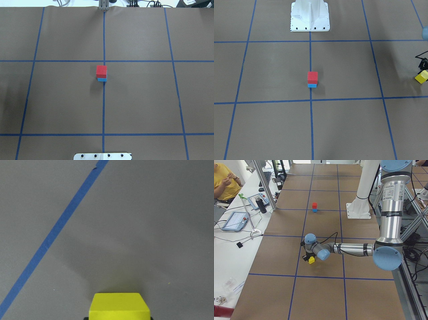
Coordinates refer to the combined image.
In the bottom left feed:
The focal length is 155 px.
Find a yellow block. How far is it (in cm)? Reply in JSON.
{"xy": [119, 306], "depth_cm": 13.6}
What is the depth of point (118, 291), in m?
0.179
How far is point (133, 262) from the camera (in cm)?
17.8
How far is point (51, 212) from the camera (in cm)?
18.5
